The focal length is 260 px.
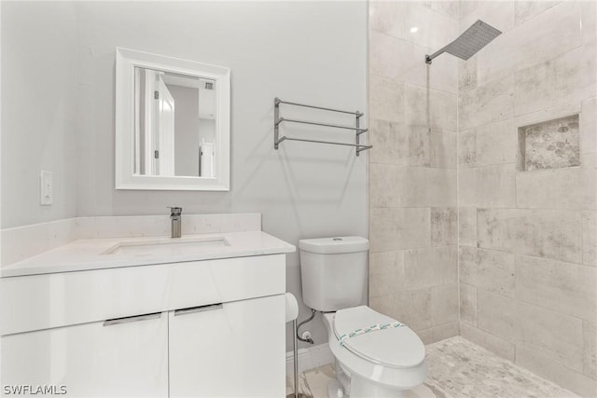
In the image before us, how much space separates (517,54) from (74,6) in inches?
94.4

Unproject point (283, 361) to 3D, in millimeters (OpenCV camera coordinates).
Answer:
(-58, 617, 1007)

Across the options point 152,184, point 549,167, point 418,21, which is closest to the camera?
point 152,184

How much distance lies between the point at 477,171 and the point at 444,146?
281mm

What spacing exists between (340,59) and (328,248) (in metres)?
1.17

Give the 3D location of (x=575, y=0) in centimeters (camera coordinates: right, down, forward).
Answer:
(147, -106, 141)

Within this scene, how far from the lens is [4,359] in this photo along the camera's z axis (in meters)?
0.66

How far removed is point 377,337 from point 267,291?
0.54 meters

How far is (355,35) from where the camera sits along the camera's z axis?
5.57 ft

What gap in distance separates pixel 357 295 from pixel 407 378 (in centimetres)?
51

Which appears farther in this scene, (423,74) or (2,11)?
(423,74)

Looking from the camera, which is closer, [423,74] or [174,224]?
[174,224]

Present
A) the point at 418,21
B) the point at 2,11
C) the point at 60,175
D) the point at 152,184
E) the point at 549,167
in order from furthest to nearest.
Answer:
the point at 418,21, the point at 549,167, the point at 152,184, the point at 60,175, the point at 2,11

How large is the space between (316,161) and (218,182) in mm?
586

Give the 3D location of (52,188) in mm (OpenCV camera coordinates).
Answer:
(-899, -38, 969)

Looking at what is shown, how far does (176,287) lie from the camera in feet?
2.72

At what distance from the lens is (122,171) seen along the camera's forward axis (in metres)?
1.21

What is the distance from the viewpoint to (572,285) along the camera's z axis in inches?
55.5

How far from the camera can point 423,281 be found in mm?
1854

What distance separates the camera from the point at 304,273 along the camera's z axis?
146 cm

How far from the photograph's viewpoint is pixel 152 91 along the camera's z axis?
50.1 inches

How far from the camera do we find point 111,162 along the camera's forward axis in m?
1.21

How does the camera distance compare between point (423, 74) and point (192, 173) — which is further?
point (423, 74)
